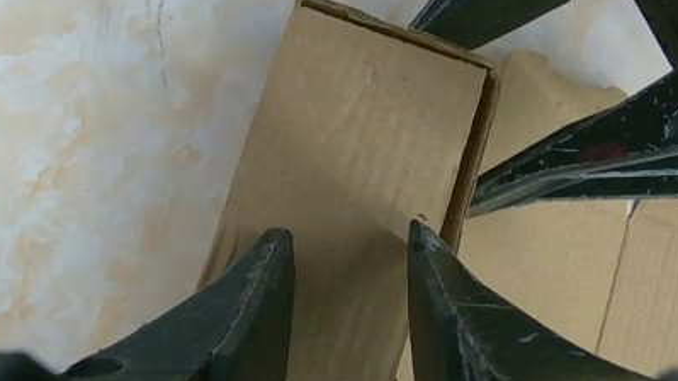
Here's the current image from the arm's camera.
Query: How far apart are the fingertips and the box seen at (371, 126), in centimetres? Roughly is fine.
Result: 3 centimeters
